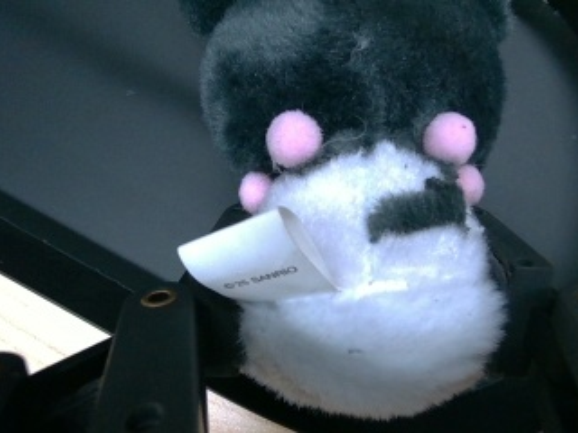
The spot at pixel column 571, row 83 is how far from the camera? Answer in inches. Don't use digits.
Five inches.
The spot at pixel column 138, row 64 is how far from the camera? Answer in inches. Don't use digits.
Five inches.
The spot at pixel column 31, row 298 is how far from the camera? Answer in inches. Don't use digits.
Five inches.
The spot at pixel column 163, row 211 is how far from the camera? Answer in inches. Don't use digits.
Five inches.
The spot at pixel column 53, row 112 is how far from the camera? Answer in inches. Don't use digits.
Five inches.
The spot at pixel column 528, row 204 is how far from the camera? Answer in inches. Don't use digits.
Five inches.
